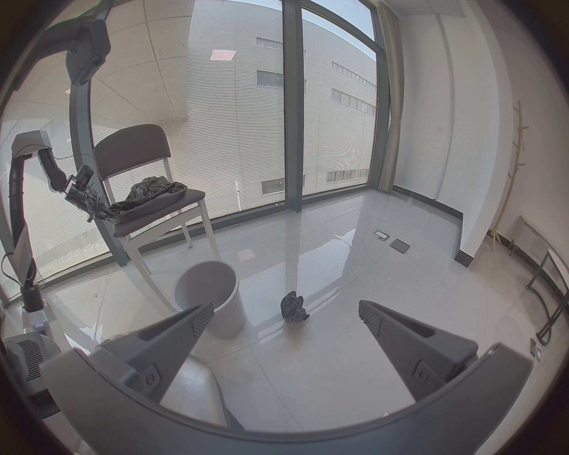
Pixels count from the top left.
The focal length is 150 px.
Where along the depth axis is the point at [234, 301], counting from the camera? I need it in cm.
Around 42.7 centimetres.
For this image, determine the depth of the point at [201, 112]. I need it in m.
It's about 0.798 metres away.
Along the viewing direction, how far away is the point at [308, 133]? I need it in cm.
I'd say 128.0 centimetres.
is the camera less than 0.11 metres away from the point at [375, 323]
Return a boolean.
true
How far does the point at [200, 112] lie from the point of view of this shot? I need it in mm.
Depth: 796 millimetres.
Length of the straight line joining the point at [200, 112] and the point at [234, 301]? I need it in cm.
That's roughly 114.0 centimetres.
